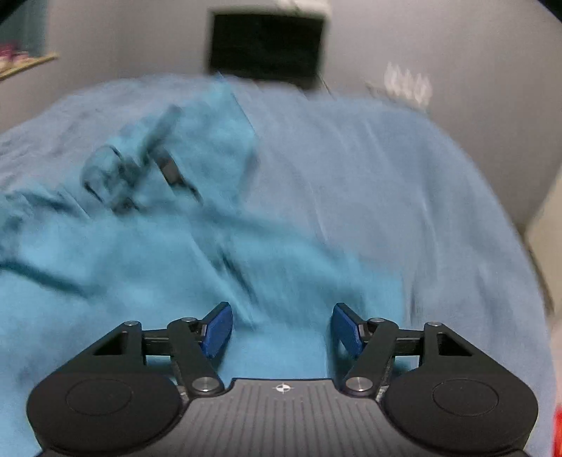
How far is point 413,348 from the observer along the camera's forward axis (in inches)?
3.20

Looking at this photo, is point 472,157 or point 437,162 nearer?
point 437,162

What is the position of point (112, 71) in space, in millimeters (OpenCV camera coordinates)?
(-1484, -1457, 1568)

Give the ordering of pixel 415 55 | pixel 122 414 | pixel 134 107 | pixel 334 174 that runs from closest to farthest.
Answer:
pixel 122 414
pixel 334 174
pixel 134 107
pixel 415 55

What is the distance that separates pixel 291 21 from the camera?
1.176 meters

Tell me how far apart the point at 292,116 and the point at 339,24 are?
1.340 metres

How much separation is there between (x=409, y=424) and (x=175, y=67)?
2194 mm

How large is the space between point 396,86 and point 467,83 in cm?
55.1

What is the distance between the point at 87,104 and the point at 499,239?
43.26 inches

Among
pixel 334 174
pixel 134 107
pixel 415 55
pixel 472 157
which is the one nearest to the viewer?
pixel 334 174

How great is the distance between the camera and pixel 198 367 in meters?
0.063

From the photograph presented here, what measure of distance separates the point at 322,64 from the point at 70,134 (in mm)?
1536

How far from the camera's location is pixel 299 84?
1.461 meters

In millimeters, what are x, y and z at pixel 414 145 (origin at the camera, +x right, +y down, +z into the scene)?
(257, -178, 434)

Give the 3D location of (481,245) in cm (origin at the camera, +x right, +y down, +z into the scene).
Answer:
(24.6, 0.9, 25.1)

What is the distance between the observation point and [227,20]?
1.203m

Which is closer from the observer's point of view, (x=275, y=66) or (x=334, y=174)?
(x=334, y=174)

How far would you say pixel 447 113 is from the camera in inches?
54.92

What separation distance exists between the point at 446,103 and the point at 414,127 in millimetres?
1397

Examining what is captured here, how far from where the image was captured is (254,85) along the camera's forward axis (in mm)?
735

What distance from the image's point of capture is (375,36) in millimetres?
1218

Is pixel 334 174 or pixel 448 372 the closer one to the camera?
pixel 448 372

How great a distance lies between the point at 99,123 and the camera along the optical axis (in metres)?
0.480
